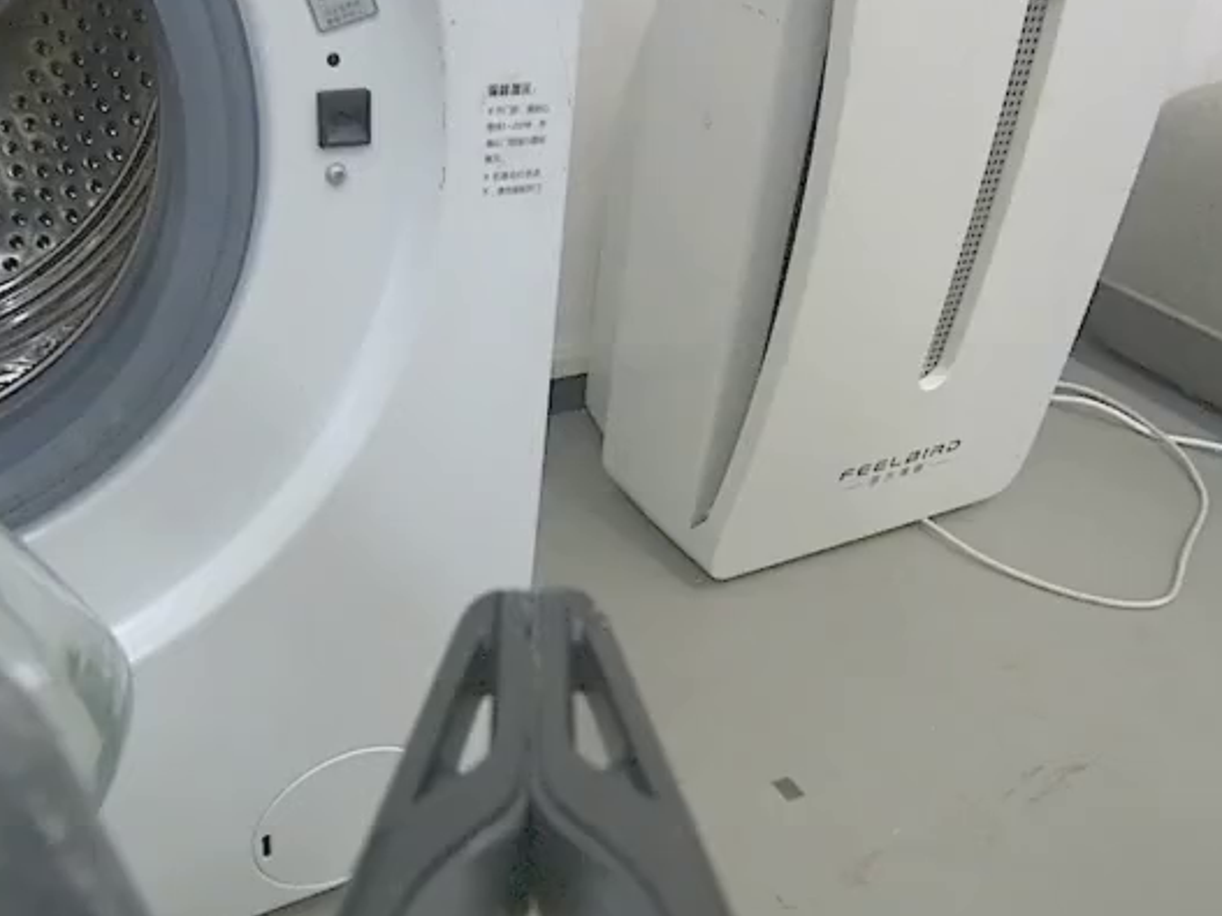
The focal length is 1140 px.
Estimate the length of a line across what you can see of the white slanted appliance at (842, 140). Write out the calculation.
True span ≈ 41.5 cm
Opposite edges: (628, 103), (1128, 190)
Span in the image = sqrt((1128 - 628)^2 + (190 - 103)^2) = 508 px
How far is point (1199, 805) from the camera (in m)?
0.85
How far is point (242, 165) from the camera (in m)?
0.44
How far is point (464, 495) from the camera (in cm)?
56.6
